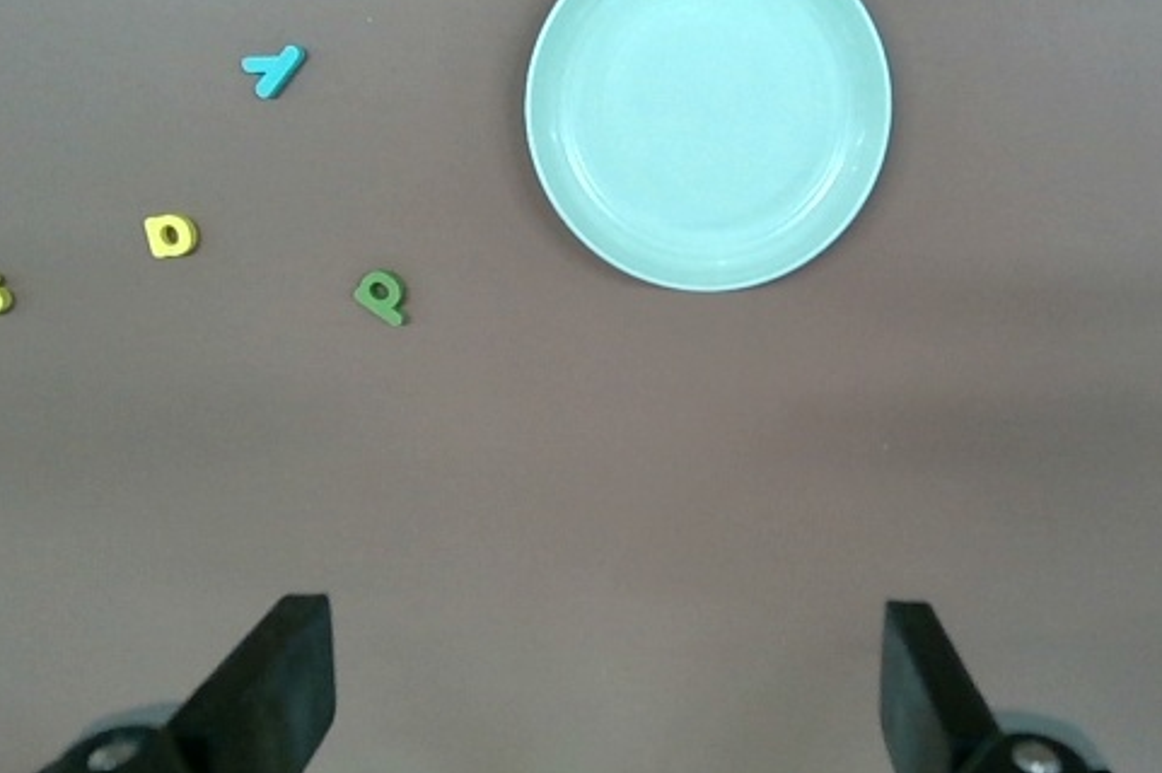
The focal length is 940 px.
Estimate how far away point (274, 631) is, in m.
0.13
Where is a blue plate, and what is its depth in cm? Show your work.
Position in the image: (706, 83)
Opposite edges: (527, 87), (887, 123)
Span in pixels = √((887 − 527)² + (123 − 87)²) = 362 px
Real span ≈ 19.8 cm
Depth = focal length × real span / span in pixels = 940 × 19.8 / 362 = 51.4 cm
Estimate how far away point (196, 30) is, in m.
0.52
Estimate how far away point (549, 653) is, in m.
0.61
